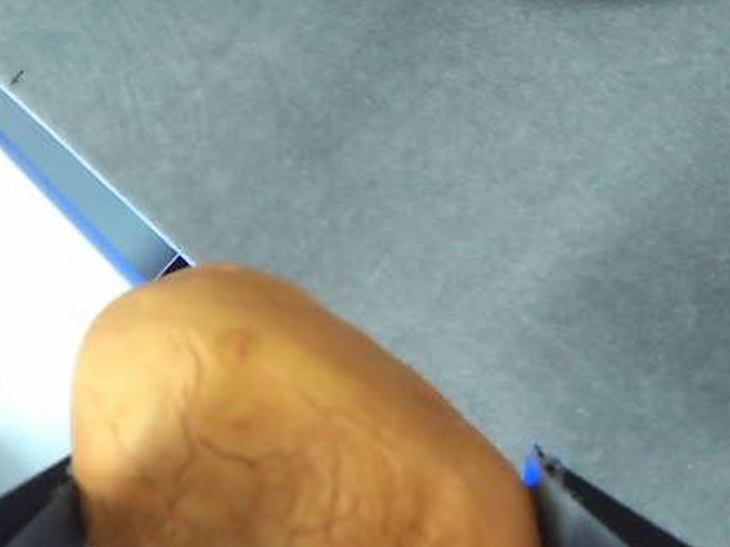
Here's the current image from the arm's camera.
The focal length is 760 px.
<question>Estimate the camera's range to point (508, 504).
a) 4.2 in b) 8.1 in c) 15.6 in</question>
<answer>a)</answer>
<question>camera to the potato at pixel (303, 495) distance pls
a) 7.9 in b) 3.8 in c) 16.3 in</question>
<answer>b)</answer>
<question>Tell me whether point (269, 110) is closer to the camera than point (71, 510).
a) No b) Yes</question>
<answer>a)</answer>
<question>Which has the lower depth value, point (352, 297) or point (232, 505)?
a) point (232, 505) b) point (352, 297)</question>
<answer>a)</answer>
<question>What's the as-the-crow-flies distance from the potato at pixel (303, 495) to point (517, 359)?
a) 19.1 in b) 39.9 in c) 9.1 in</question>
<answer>c)</answer>
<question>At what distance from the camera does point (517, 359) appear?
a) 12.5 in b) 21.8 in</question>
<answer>a)</answer>
